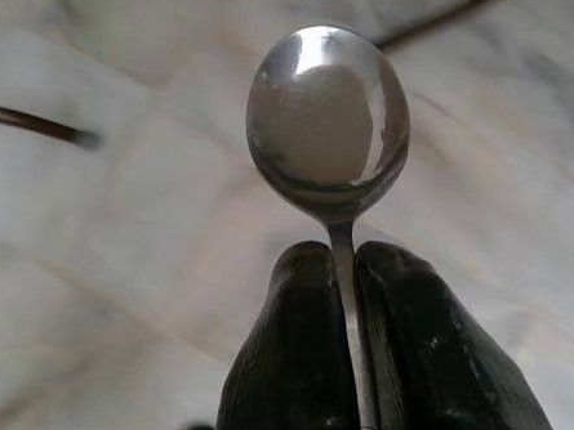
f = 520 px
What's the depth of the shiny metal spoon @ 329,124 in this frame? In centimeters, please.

11.6 centimeters.

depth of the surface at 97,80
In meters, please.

0.788 meters.

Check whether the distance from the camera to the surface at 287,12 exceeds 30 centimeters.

Yes.

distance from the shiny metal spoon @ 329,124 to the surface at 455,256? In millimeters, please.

597 millimeters.

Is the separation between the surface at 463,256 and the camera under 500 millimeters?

No.

